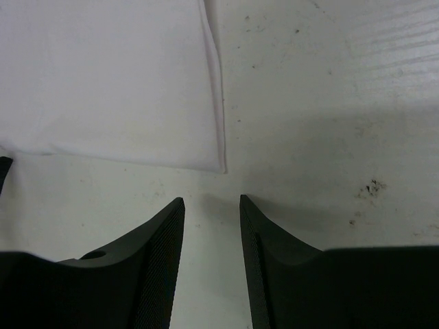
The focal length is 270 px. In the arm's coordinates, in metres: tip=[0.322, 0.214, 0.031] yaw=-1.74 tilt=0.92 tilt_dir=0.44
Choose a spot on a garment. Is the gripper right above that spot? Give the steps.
Garment: pixel (110, 75)
Going straight down, the gripper lands at: (224, 196)
Gap right in the image ≈ -0.100 m
Gap up in the image ≈ 0.079 m
Image right, in the arm's axes = (cos(yaw), sin(yaw)) = (cos(-1.74), sin(-1.74)) = (-0.168, -0.986)
Image up, in the arm's axes = (-sin(yaw), cos(yaw)) = (0.986, -0.168)
Move = gap right × image right + gap up × image up = -0.100 × (-0.168, -0.986) + 0.079 × (0.986, -0.168) = (0.095, 0.085) m
Goal = tip + move = (0.322, 0.214) + (0.095, 0.085) = (0.417, 0.299) m
Distance to move = √(0.095² + 0.085²) = 0.127 m
Lined up (within 0.02 m)? 0.127 ≥ 0.02, so no
